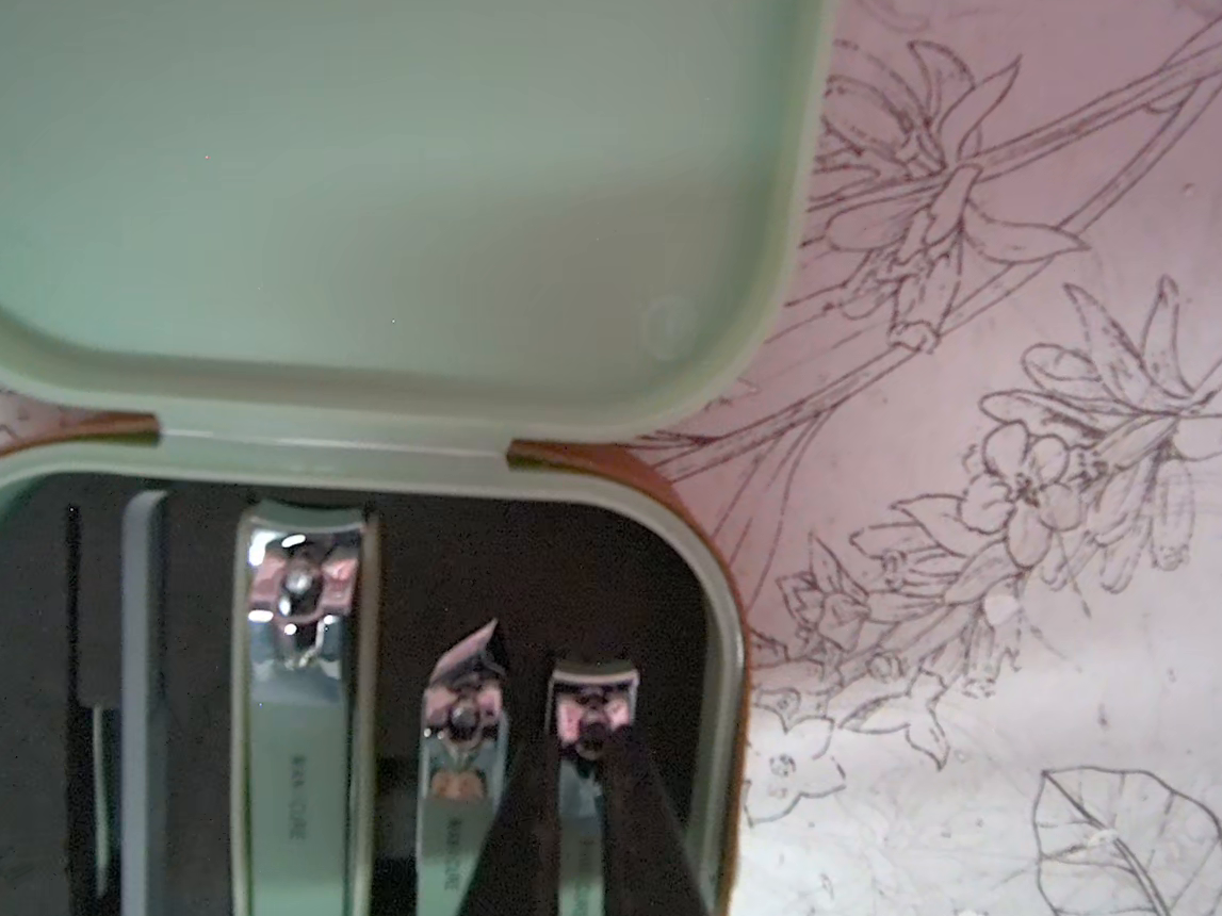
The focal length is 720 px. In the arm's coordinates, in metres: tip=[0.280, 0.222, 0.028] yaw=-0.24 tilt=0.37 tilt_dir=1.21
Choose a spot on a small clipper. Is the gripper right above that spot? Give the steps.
Small clipper: pixel (593, 710)
Spot straight below the gripper: (586, 771)
Gap right in the image ≈ 0.001 m
Gap up in the image ≈ 0.006 m
Image right, in the arm's axes = (cos(yaw), sin(yaw)) = (cos(-0.24), sin(-0.24)) = (0.971, -0.238)
Image up, in the arm's axes = (-sin(yaw), cos(yaw)) = (0.238, 0.971)
Move = gap right · image right + gap up · image up = 0.001 · (0.971, -0.238) + 0.006 · (0.238, 0.971) = (0.002, 0.006) m
New position = tip + move = (0.280, 0.222) + (0.002, 0.006) = (0.282, 0.228) m
Length of the move = √(0.002² + 0.006²) = 0.006 m
Lined up (within 0.02 m)? 0.006 < 0.02, so yes
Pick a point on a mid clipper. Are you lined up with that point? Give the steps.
Mid clipper: pixel (461, 735)
Spot straight below the gripper: (586, 771)
Gap right in the image ≈ -0.017 m
Gap up in the image ≈ 0.002 m
Image right, in the arm's axes = (cos(yaw), sin(yaw)) = (cos(-0.24), sin(-0.24)) = (0.971, -0.238)
Image up, in the arm's axes = (-sin(yaw), cos(yaw)) = (0.238, 0.971)
Move = gap right · image right + gap up · image up = -0.017 · (0.971, -0.238) + 0.002 · (0.238, 0.971) = (-0.016, 0.006) m
New position = tip + move = (0.280, 0.222) + (-0.016, 0.006) = (0.264, 0.228) m
Length of the move = √((-0.016)² + 0.006²) = 0.017 m
Lined up (within 0.02 m)? 0.017 < 0.02, so yes
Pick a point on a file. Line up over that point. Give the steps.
File: pixel (144, 735)
Spot straight below the gripper: (586, 771)
Gap right in the image ≈ -0.060 m
Gap up in the image ≈ 0.004 m
Image right, in the arm's axes = (cos(yaw), sin(yaw)) = (cos(-0.24), sin(-0.24)) = (0.971, -0.238)
Image up, in the arm's axes = (-sin(yaw), cos(yaw)) = (0.238, 0.971)
Move = gap right · image right + gap up · image up = -0.060 · (0.971, -0.238) + 0.004 · (0.238, 0.971) = (-0.057, 0.018) m
New position = tip + move = (0.280, 0.222) + (-0.057, 0.018) = (0.223, 0.240) m
Length of the move = √((-0.057)² + 0.018²) = 0.060 m
Lined up to begin with (within 0.02 m)? 0.060 ≥ 0.02, so no
